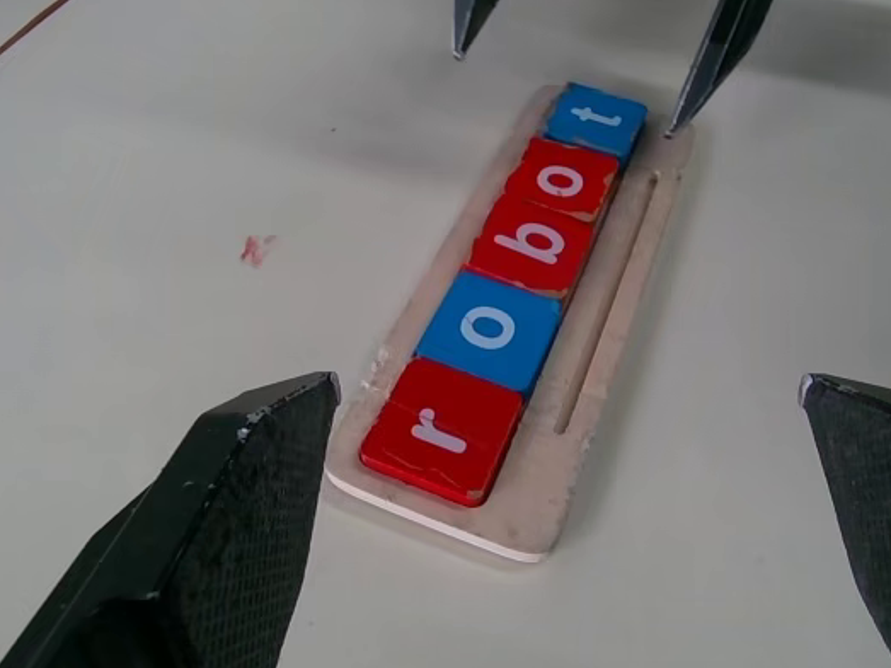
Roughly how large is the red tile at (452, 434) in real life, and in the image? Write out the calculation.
True span: about 3.1 cm
Opposite edges: (384, 407), (503, 454)
Apparent span = sqrt((503 - 384)^2 + (454 - 407)^2) = 128 px
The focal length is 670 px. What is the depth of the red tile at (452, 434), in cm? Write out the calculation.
Distance = focal length * true span / apparent span = 670 * 3.1 / 128 = 16.2 cm
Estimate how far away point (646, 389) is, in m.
0.184
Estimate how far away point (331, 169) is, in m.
0.218
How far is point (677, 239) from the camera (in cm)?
21.4
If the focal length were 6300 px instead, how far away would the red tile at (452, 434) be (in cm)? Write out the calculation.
Distance = focal length * true span / apparent span = 6300 * 3.1 / 128 = 152.6 cm
